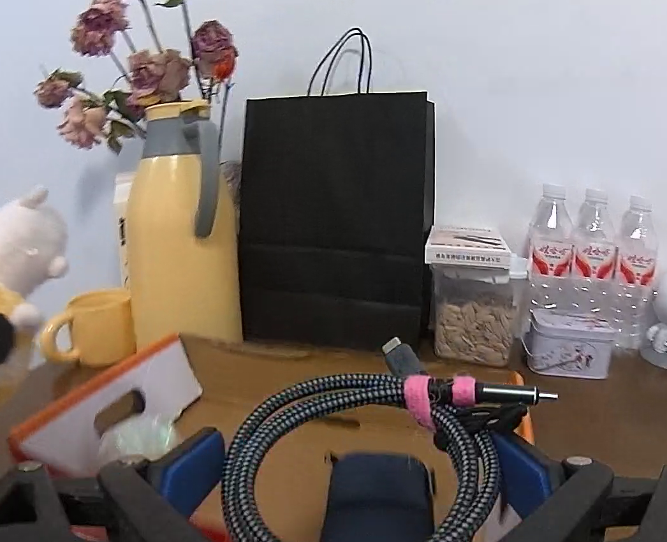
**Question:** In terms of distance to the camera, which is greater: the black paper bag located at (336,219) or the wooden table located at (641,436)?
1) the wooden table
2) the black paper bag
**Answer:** 2) the black paper bag

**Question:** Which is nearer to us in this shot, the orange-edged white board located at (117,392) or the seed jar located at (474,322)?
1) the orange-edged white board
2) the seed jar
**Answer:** 1) the orange-edged white board

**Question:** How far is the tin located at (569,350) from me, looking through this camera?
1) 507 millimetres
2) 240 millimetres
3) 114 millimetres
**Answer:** 1) 507 millimetres

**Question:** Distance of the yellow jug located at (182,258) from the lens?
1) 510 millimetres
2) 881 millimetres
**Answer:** 1) 510 millimetres

